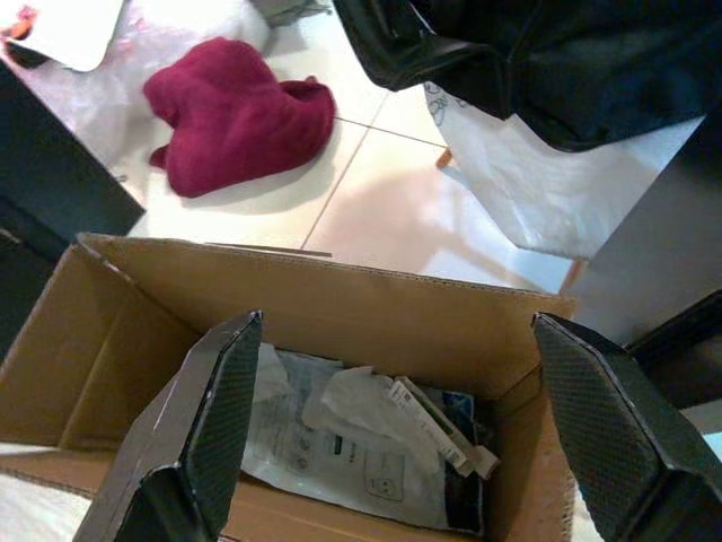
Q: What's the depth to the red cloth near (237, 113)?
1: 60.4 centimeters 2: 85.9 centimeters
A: 2
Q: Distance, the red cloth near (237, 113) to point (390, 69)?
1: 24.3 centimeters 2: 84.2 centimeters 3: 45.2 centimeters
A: 3
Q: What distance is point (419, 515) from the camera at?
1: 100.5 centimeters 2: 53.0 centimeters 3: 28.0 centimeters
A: 2
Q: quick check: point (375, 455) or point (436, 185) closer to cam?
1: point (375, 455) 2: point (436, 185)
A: 1
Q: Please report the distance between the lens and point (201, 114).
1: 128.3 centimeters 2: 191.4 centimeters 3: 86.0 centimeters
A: 3
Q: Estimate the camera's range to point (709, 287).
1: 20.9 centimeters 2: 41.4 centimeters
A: 1
